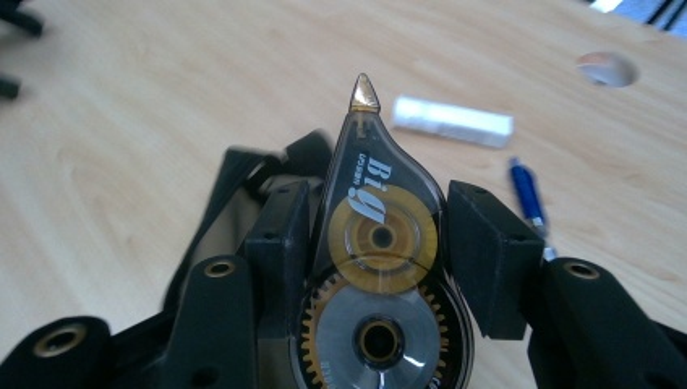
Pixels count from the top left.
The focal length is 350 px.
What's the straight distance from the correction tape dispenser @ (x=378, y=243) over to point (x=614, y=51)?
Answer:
37.6 centimetres
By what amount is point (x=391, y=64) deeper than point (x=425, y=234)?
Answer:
23.9 centimetres
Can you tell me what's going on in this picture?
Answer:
A black gripper holds a see-through correction tape dispenser with visible gears above a light wooden table, where a white object and a pen lie nearby.
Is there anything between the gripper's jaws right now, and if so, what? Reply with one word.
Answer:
Tape
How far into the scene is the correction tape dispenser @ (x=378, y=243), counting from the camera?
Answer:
9.3 centimetres
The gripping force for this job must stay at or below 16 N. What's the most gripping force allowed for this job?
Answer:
The gripping force may be at most 16 N.
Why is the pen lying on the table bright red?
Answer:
The pen on the table is actually blue, not red.
